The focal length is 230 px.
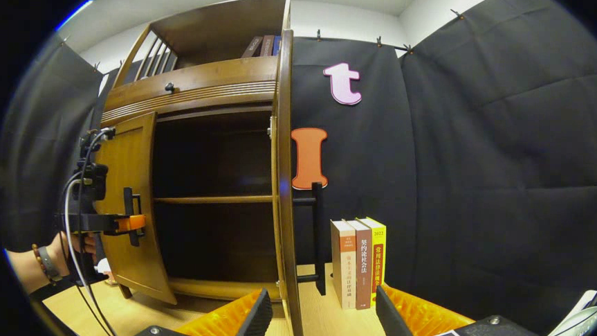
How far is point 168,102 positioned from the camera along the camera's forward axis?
0.49 m

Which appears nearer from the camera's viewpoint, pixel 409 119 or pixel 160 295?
pixel 160 295

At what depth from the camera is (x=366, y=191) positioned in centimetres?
101.4

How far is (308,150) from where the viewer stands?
3.411 ft

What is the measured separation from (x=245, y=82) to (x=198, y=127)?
23.3 centimetres

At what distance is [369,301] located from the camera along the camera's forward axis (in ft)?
1.64

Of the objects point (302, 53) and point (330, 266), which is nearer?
point (330, 266)

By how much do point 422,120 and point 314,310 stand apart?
1089mm

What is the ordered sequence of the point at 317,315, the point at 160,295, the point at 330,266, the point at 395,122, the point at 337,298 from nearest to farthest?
the point at 160,295, the point at 317,315, the point at 337,298, the point at 330,266, the point at 395,122

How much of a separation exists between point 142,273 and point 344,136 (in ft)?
3.31

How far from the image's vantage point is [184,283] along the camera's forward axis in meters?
0.48

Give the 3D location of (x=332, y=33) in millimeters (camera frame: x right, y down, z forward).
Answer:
(198, -1038, 1235)

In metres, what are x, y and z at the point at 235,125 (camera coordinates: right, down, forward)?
(-0.191, -0.146, 0.643)

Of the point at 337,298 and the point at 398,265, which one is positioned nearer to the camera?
the point at 337,298

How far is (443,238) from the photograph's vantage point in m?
0.81

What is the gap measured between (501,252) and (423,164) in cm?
61.8

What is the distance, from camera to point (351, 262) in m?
0.51

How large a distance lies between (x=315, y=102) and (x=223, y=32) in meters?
0.60

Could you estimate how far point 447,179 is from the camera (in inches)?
32.60

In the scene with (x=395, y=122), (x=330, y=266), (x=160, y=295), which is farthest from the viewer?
(x=395, y=122)

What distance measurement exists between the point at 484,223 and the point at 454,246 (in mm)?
200

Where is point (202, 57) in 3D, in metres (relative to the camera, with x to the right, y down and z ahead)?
(-0.494, -0.638, 0.915)

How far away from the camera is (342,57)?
1105 mm
